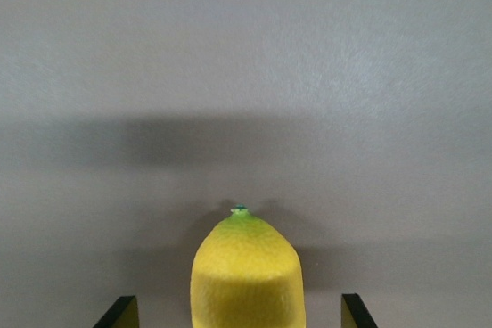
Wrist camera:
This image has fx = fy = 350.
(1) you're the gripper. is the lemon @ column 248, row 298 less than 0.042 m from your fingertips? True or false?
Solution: true
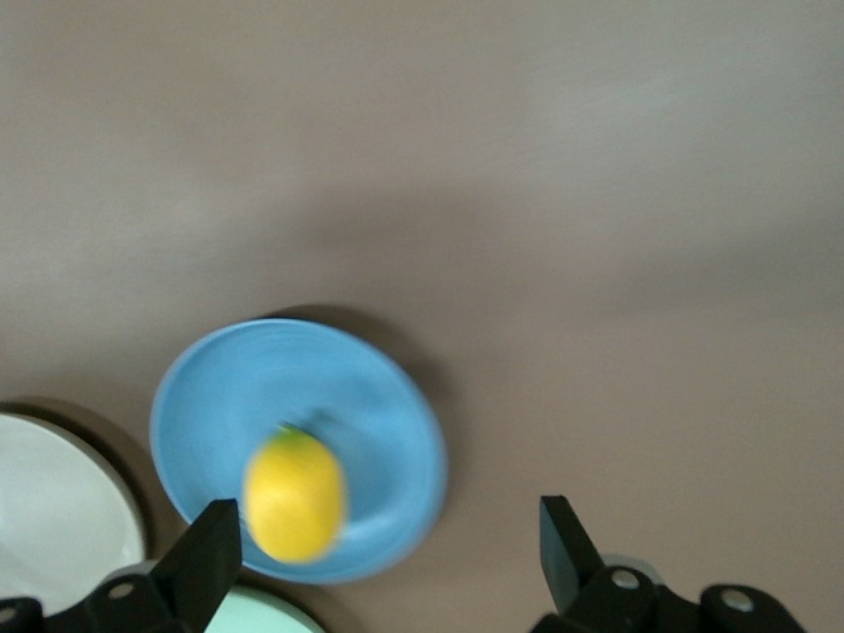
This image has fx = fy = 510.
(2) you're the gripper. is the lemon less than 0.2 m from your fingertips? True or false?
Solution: true
